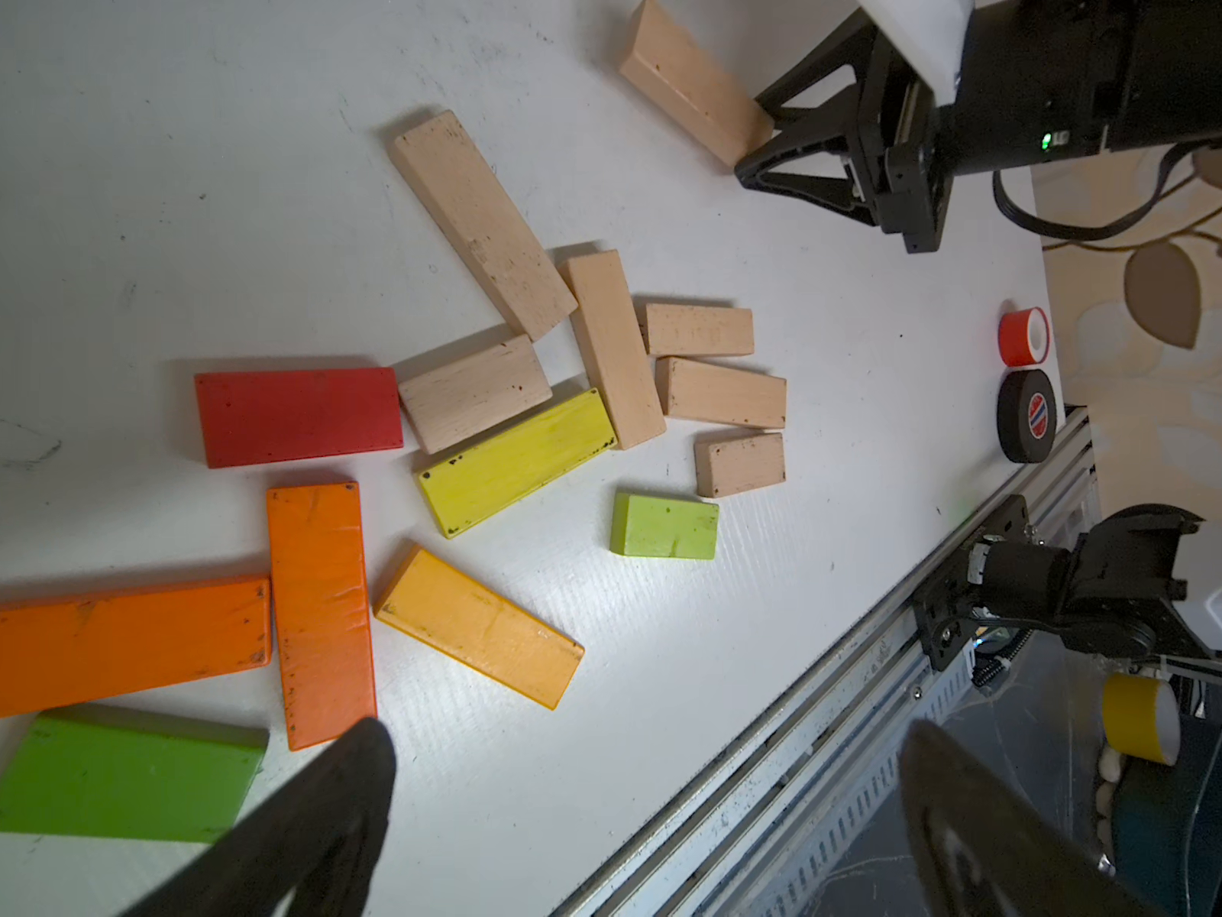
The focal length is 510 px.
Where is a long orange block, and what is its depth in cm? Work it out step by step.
Pixel: (66, 670)
Edge pixels: (82, 595), (99, 699)
Apparent size = √((99 - 82)² + (699 - 595)²) = 105 px
Physical size ≈ 3.0 cm
Distance from the camera = focal length · physical size / apparent size = 510 · 3.0 / 105 = 14.6 cm
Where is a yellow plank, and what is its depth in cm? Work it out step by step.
Pixel: (438, 606)
Edge pixels: (394, 580), (572, 676)
Apparent size = √((572 - 394)² + (676 - 580)²) = 202 px
Physical size ≈ 8.8 cm
Distance from the camera = focal length · physical size / apparent size = 510 · 8.8 / 202 = 22.2 cm
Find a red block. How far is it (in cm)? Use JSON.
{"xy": [316, 412], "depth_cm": 18.3}
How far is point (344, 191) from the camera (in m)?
0.200
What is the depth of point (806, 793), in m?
0.339
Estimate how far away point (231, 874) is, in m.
0.061
